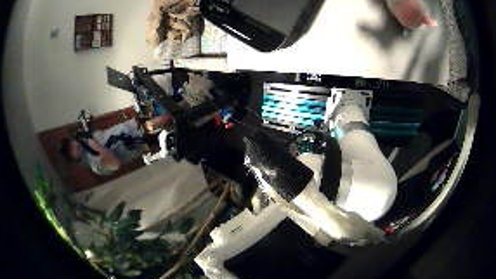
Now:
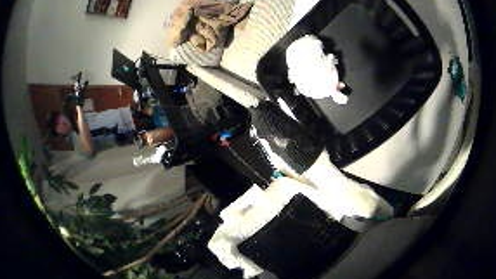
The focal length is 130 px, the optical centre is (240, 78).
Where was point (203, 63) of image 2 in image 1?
[186, 54]
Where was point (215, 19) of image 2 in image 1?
[184, 12]
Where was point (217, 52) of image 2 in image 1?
[195, 41]
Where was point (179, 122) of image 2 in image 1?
[175, 106]
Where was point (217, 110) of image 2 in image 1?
[211, 92]
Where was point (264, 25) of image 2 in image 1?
hidden
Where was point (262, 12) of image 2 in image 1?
out of view
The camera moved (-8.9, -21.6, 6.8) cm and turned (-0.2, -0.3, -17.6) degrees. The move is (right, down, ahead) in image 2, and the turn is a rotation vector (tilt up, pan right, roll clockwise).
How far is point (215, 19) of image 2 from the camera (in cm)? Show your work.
In image 1: (184, 12)
Lens distortion: too large to triangulate
Depth ≈ 80.0 cm
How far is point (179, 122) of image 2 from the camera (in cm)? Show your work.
In image 1: (175, 106)
Lens distortion: too large to triangulate
Depth ≈ 70.9 cm
